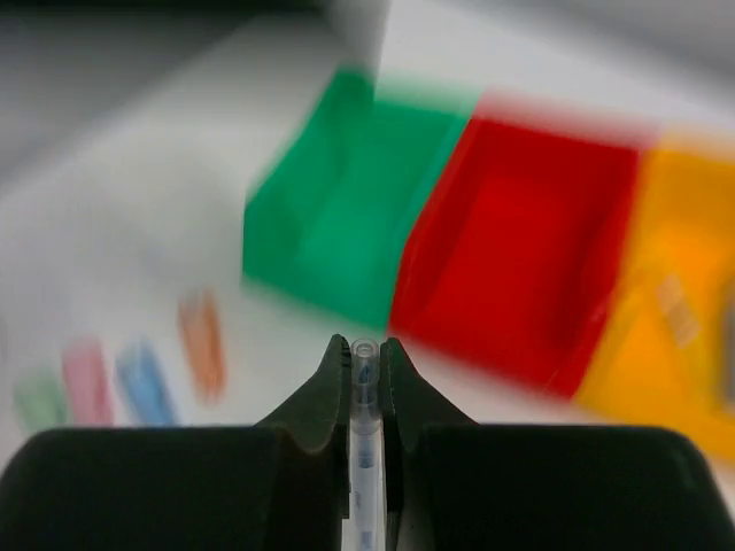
<question>Estimate depth: the surface at x=103, y=141.</question>
<answer>Looks like 506 millimeters.</answer>
<question>How far off is the surface at x=696, y=299 from the surface at x=103, y=141?</question>
<answer>Somewhere around 588 millimeters.</answer>
<question>Please identify which of the surface at x=716, y=21 and the surface at x=402, y=317 is nearest the camera.</question>
<answer>The surface at x=402, y=317 is the nearer one.</answer>
<question>From where this photo was taken, how far away is the surface at x=639, y=109?</question>
<answer>About 413 millimeters.</answer>
<question>I want to know how far the surface at x=194, y=358 is from the surface at x=239, y=325.</question>
<answer>My estimate is 41 millimeters.</answer>
<question>Where along the depth axis is the surface at x=194, y=358, counting from the camera?</question>
<answer>Roughly 338 millimeters from the viewpoint.</answer>
<question>Please report the distance between the lens and the surface at x=239, y=325.</question>
<answer>Maybe 355 millimeters.</answer>
<question>does the surface at x=696, y=299 exceed 800 millimeters in distance from the camera
Write 1 for yes and 0 for no.</question>
<answer>0</answer>
